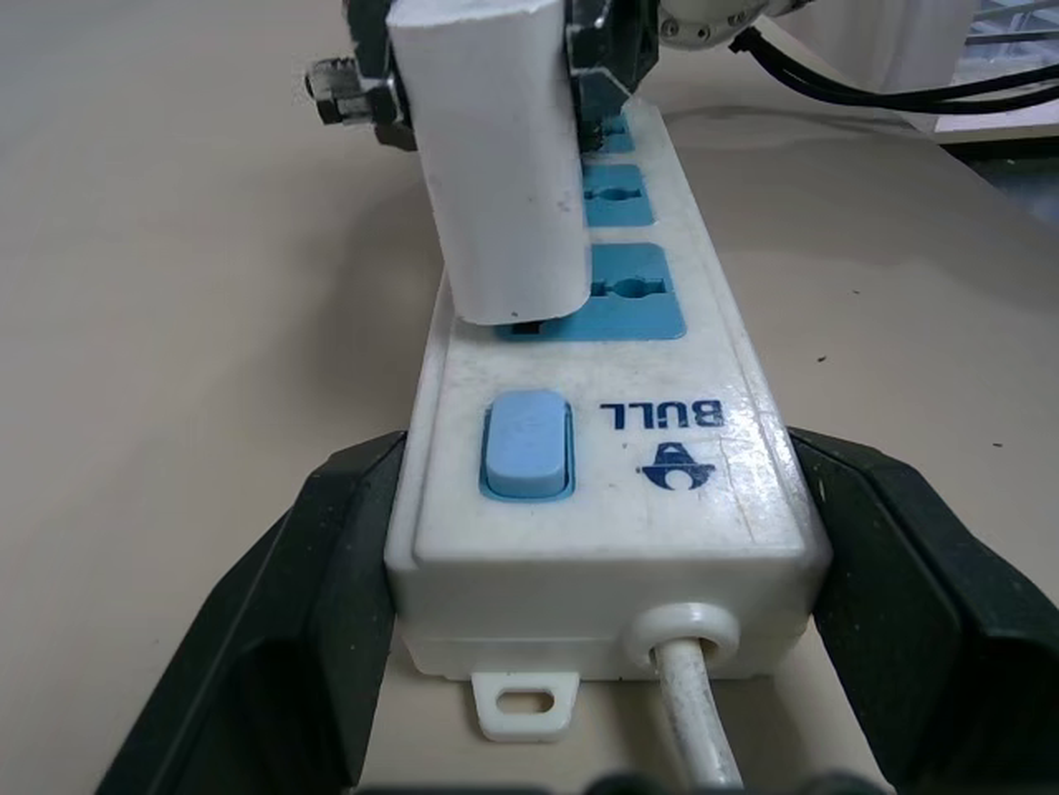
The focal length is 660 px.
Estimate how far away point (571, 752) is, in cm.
9.5
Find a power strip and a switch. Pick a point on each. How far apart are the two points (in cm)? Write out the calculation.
Power strip: pixel (604, 504), depth ≈ 8.6 cm
Switch: pixel (527, 446), depth ≈ 9.0 cm
Difference across the image ≈ 1.3 cm
Depth difference = 9.0 − 8.6 = 0.4 cm
Total distance = √(difference across the image² + depth difference²) = √(1.3² + 0.4²) = 1.4 cm
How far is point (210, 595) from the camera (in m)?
0.067
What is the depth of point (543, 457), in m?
0.088
